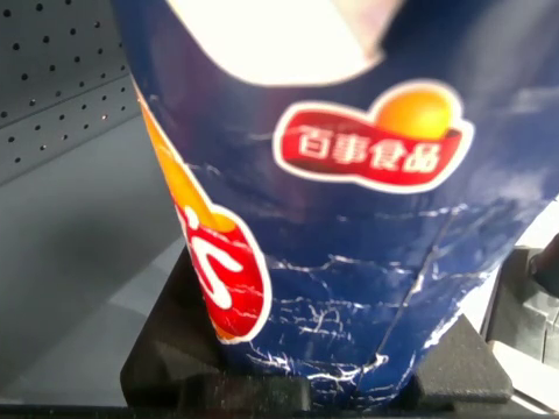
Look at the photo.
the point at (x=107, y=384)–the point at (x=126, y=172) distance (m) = 0.207
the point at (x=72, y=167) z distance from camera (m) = 0.365
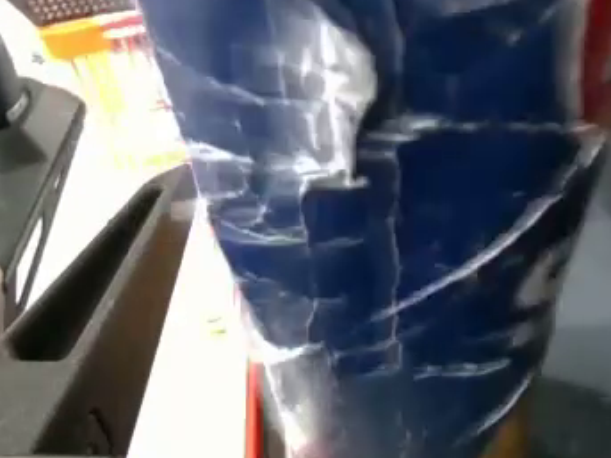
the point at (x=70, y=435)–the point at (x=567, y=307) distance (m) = 0.190
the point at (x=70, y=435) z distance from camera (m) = 0.077
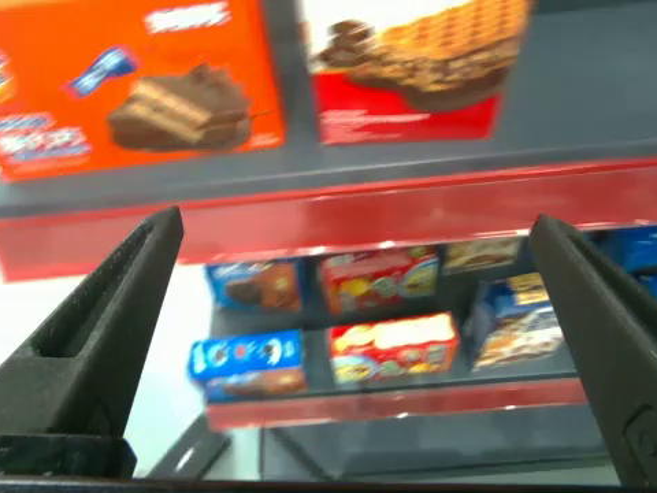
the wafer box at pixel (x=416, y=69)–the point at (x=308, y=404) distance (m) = 0.444
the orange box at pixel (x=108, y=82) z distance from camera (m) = 0.216
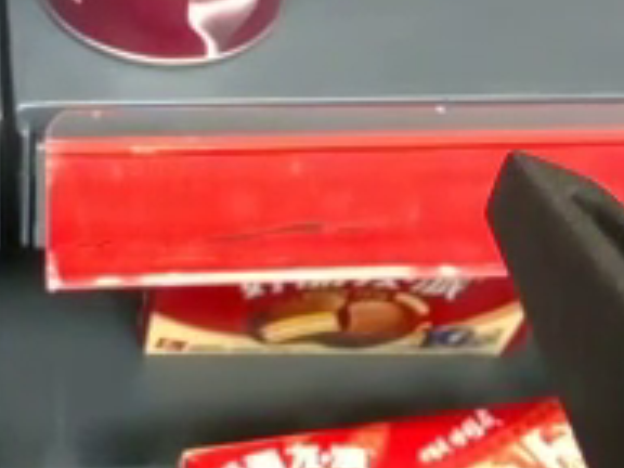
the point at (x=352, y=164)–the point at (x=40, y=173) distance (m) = 0.076
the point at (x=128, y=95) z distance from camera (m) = 0.262
